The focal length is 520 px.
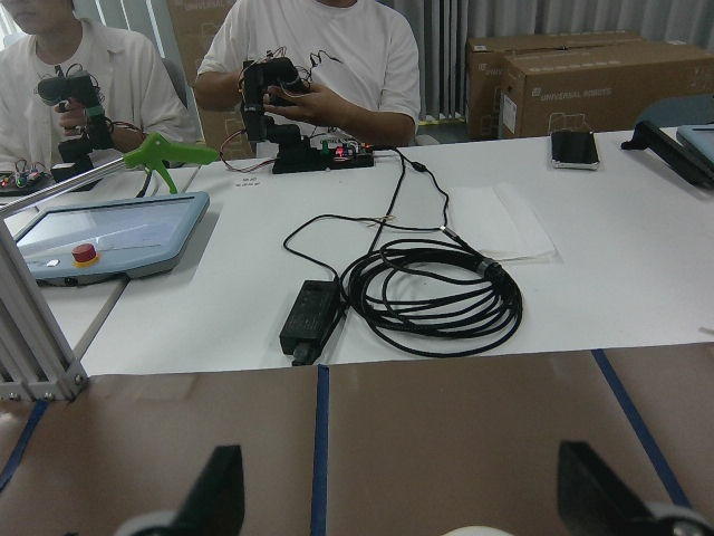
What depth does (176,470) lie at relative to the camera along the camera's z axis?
0.384 m

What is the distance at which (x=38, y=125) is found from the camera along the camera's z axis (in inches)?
52.61

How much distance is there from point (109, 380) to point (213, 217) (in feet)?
1.498

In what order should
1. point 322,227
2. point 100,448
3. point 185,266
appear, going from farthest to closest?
point 322,227 → point 185,266 → point 100,448

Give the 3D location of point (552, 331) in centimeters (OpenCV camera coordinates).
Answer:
(21.9, 7.1, 58.7)

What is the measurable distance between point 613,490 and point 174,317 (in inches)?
24.28

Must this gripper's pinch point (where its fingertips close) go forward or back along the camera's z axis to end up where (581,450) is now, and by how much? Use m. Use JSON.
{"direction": "back", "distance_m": 0.024}

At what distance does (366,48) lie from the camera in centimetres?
131.2

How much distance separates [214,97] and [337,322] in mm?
960

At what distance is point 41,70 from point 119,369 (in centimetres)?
109.1

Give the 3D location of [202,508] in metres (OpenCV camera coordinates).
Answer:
(-0.034, 0.052, 0.112)

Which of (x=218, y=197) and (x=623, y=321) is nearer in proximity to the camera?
(x=623, y=321)

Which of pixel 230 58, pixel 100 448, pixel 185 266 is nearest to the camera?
pixel 100 448

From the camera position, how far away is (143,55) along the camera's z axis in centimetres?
136.0

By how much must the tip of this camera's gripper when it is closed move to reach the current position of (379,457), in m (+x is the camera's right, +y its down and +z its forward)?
(0.003, 0.081, 0.220)

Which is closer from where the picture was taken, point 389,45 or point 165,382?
point 165,382

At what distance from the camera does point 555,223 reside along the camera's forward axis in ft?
2.518

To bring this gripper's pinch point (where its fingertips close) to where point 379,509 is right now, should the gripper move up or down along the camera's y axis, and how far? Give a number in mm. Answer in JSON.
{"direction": "down", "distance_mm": 104}

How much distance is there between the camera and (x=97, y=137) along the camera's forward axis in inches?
39.47

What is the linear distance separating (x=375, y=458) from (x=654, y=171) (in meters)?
0.771

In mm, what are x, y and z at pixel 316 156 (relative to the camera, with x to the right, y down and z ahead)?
(-84, -217, 1014)

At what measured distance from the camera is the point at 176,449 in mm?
400

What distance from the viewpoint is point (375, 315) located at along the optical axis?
0.614 m

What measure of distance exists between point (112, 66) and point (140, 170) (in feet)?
1.499

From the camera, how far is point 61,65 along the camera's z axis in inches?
51.76

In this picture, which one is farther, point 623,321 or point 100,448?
point 623,321

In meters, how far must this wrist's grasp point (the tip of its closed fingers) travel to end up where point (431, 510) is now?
0.214
